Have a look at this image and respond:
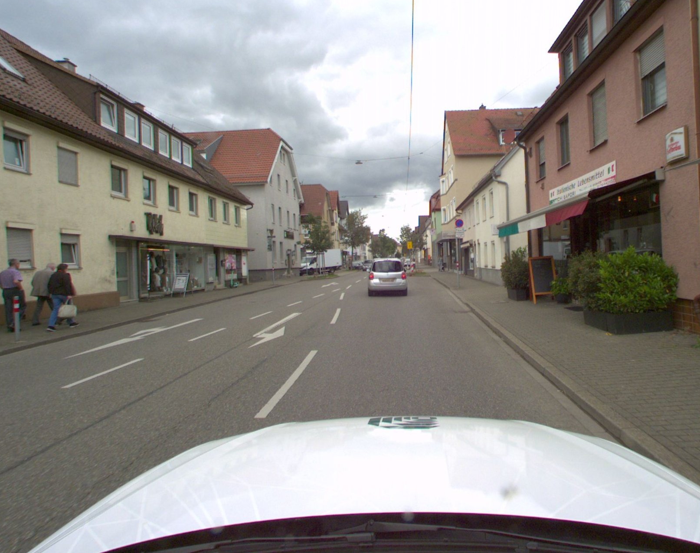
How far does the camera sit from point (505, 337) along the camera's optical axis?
759cm

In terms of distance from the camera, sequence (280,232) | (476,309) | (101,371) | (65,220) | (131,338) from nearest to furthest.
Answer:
(101,371) → (131,338) → (476,309) → (65,220) → (280,232)

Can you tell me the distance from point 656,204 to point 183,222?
67.1ft

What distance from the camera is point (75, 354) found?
27.6ft

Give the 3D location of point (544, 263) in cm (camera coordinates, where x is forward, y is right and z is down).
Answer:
(1192, 583, -38)

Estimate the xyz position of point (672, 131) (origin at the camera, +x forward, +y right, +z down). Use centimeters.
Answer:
(626, 532, -235)

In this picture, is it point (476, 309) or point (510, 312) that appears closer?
point (510, 312)

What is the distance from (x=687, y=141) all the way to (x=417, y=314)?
7.15 m

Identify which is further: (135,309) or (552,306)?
(135,309)

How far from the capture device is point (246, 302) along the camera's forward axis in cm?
1741

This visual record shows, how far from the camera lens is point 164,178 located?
20.4 m

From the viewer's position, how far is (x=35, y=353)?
29.4 ft

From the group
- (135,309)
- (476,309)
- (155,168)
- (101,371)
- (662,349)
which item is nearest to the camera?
(662,349)

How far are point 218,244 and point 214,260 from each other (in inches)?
50.3

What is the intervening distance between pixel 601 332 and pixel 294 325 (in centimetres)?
652

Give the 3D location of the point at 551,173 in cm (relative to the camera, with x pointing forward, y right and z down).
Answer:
(1206, 617, -309)

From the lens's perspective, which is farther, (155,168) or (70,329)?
(155,168)

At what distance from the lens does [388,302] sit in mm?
15051

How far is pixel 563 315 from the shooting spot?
9106 mm

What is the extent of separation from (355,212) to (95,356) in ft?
180

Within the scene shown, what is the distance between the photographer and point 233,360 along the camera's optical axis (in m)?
6.77

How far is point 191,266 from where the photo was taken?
24.3 metres

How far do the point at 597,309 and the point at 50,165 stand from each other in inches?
622
